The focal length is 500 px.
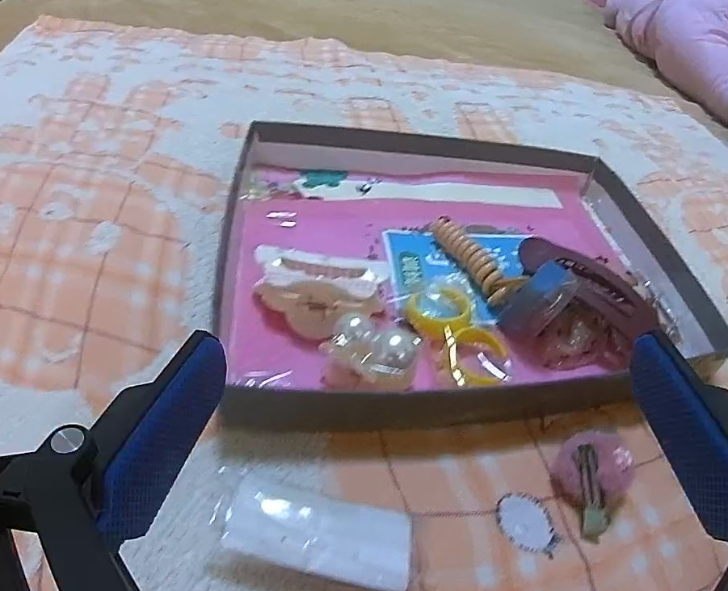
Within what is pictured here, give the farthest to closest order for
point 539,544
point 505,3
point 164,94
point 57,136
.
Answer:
point 505,3 → point 164,94 → point 57,136 → point 539,544

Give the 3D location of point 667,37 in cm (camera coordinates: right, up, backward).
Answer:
(61.7, 50.7, -77.4)

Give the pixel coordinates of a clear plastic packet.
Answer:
(317,531)

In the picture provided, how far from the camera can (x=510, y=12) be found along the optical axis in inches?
39.20

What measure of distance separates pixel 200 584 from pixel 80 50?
0.576 m

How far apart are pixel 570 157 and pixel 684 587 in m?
0.353

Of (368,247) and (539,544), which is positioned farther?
(368,247)

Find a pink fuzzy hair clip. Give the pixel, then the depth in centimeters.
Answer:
[591, 471], 19.9 centimeters

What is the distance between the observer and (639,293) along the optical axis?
0.902ft

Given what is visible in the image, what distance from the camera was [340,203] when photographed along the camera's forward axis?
35.6cm

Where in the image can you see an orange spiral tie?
(474, 261)

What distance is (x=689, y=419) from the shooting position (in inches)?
3.12

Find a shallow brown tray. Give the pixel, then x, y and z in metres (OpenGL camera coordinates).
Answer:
(474,406), at (0.051, -0.054, -0.228)

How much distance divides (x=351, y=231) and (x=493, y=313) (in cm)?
10.9

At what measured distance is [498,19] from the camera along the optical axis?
91.0 cm

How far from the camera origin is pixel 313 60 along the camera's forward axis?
536 millimetres

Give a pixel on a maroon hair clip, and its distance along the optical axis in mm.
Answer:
(595,289), 283 mm

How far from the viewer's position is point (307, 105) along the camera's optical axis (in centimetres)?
45.4

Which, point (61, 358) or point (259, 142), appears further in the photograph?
point (259, 142)

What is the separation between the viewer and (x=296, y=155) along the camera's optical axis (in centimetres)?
37.1

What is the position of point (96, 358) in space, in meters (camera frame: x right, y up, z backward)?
(-0.139, -0.038, -0.232)

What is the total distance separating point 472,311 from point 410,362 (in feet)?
0.227
